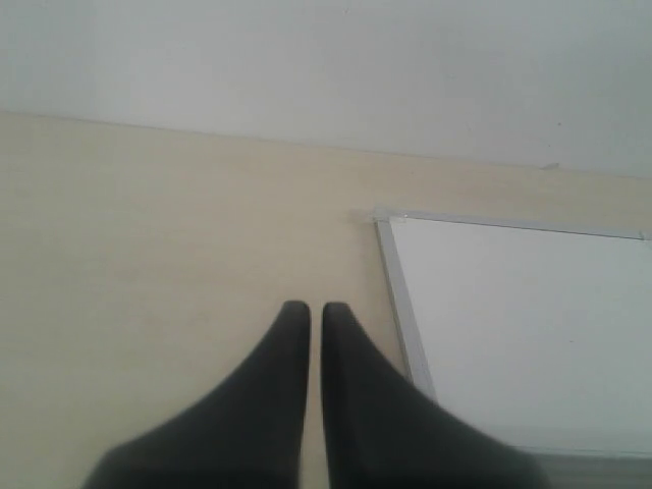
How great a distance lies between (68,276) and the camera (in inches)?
16.49

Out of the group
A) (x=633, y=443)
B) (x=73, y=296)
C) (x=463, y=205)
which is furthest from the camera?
(x=463, y=205)

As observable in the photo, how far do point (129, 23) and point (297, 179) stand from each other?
266 mm

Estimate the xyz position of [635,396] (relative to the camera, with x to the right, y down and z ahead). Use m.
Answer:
(0.224, 0.126, 0.364)

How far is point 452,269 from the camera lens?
18.72 inches

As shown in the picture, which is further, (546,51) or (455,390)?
(546,51)

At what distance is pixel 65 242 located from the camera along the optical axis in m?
0.455

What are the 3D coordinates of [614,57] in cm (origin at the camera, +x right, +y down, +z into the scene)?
(35.2, -19.9, 61.4)

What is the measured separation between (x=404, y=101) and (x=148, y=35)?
1.060ft

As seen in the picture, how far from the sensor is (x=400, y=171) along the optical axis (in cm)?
64.8

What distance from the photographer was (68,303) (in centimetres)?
39.3

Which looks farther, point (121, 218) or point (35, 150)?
point (35, 150)

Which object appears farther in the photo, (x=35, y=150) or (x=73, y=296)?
(x=35, y=150)

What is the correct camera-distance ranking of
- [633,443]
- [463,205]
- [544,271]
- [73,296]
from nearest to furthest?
1. [633,443]
2. [73,296]
3. [544,271]
4. [463,205]

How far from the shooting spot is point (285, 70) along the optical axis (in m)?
0.625

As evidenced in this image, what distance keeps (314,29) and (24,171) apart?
1.191 feet

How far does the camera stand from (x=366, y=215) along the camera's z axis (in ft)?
1.794

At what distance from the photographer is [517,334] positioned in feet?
1.339

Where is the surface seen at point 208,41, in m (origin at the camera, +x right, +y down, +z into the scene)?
(-0.139, -0.217, 0.605)

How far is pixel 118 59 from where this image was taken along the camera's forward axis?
0.615 meters

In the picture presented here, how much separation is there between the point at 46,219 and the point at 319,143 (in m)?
0.345

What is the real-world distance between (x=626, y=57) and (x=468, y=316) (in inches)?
16.44

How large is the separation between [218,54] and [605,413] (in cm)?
53.5
